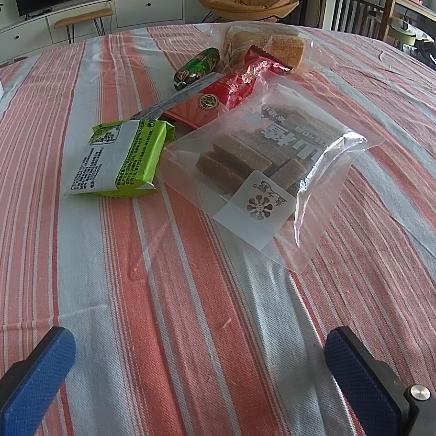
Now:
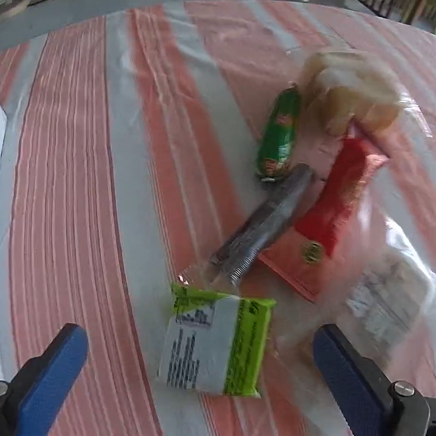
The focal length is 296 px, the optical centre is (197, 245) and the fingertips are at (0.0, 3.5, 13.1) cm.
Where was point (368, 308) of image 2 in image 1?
[265, 125]
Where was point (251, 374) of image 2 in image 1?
[144, 164]
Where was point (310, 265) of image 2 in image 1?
[207, 110]
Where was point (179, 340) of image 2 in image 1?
[89, 155]
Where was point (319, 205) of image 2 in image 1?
[216, 81]
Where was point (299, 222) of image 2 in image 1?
[199, 92]
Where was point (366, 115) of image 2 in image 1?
[266, 45]
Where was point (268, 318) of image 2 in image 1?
[164, 129]
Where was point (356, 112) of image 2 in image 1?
[255, 43]
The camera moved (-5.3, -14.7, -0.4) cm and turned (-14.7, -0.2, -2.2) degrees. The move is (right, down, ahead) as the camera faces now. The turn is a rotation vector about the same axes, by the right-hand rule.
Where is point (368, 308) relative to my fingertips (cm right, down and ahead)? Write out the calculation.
Match in image 1: (265, 125)
Lens distortion: too large to triangulate
Estimated depth ≈ 14.5 cm
Right of the camera ≈ 9.7 cm
Down from the camera ≈ 3.6 cm
Offset = (right, down, depth) - fingertips = (9.7, 3.6, 14.5) - (0.0, 3.5, 13.1) = (9.7, 0.1, 1.4) cm
Would the fingertips close on that exact spot? no
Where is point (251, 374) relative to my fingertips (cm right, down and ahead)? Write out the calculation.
Match in image 1: (144, 164)
Lens distortion: significant, but it mostly cancels in the depth
Corrected for the turn = (144, 164) rotated by (14.7, 0.2, 2.2) degrees = (144, 72)
Disparity in y = 72 - 374 = -302 px
Pixels from centre = 72 - 245 = -173 px
Depth = (focal length × move down - pixels from centre × move ahead) / disparity = (296 × (-14.7) - (-173) × (-0.4)) / (-302) = (-4351.2 - 69.2) / (-302) = -4420.4 / (-302) = 14.6 cm
Right of the camera ≈ 2.9 cm
Down from the camera ≈ 7.0 cm
Offset = (right, down, depth) - fingertips = (2.9, 7.0, 14.6) - (0.0, 3.5, 13.1) = (2.9, 3.5, 1.5) cm
Would the fingertips close on that exact spot? no
